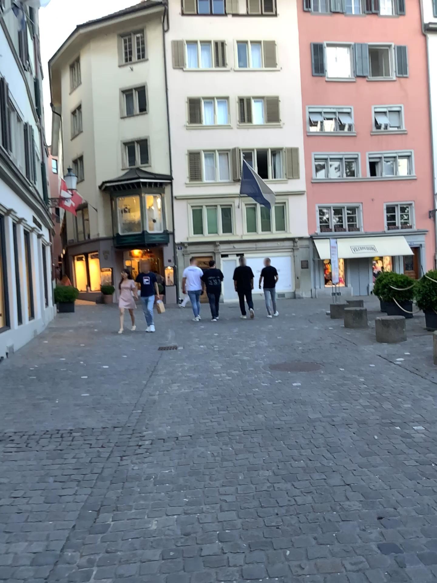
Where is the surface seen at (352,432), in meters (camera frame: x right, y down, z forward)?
(1.03, 1.13, 3.71)

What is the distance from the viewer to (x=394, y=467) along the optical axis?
306 cm

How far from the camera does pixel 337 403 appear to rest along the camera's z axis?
4480 mm

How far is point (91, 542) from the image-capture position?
7.95 ft

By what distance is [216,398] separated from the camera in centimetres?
491

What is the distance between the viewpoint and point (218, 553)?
2242 mm

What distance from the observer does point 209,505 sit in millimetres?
2695

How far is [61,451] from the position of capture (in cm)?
370

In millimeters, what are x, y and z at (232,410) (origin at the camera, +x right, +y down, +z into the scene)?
(136, 1156, 4500)

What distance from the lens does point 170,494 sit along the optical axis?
2.87 m

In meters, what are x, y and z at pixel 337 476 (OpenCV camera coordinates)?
(0.73, 1.16, 2.96)

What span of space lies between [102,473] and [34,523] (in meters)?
0.66

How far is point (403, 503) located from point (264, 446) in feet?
3.77

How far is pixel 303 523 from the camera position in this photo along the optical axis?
2438 mm
